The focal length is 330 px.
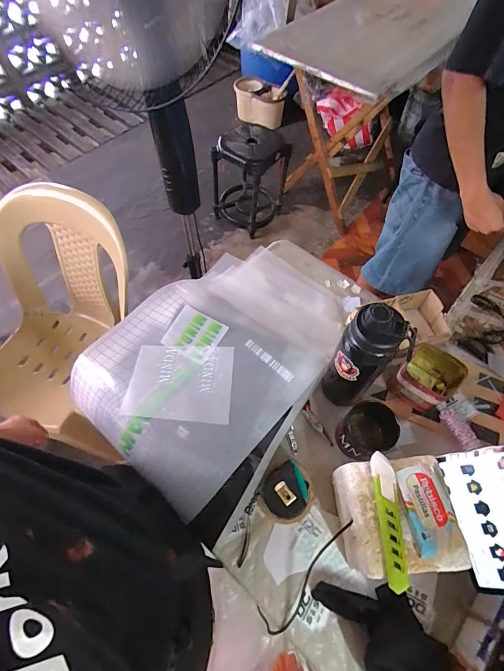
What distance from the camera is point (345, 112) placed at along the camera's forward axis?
7.268 ft

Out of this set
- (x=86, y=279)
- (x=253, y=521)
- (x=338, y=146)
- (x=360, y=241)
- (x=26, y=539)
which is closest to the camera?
(x=26, y=539)

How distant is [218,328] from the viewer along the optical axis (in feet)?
1.937

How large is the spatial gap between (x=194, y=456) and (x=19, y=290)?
910 millimetres

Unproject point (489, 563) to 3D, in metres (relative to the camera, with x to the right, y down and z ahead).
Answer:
(0.299, 0.289, 0.419)

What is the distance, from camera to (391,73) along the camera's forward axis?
125.6cm

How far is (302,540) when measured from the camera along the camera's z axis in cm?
52.9

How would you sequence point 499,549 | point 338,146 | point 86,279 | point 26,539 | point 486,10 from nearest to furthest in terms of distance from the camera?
point 26,539 < point 499,549 < point 486,10 < point 86,279 < point 338,146

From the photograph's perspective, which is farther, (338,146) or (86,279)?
(338,146)

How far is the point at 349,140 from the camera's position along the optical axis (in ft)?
7.077

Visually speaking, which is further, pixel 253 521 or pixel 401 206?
pixel 401 206

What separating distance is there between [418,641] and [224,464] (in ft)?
1.131

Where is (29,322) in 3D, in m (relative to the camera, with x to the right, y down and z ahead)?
(-0.717, -0.041, 1.064)

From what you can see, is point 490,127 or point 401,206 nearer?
point 490,127

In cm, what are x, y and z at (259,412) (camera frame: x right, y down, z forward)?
(1.2, 12.6, 53.8)

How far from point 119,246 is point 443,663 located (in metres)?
0.965

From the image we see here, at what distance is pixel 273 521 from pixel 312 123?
5.190 ft

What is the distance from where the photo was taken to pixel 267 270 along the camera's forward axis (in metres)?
0.789

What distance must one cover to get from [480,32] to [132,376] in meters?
0.931

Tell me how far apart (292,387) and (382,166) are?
1.809m

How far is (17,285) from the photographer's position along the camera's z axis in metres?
1.041

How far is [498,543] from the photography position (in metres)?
0.418

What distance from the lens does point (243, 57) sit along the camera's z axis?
7.279 ft
